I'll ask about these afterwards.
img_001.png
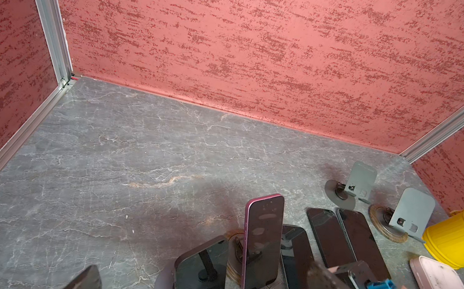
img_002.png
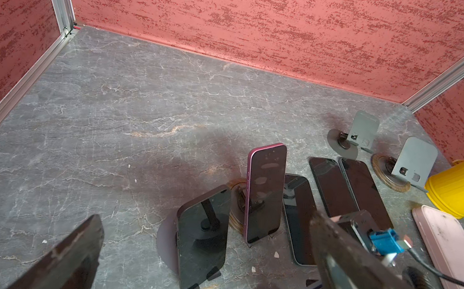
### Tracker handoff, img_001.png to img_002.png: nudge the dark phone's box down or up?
Up

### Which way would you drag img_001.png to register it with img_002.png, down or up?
Up

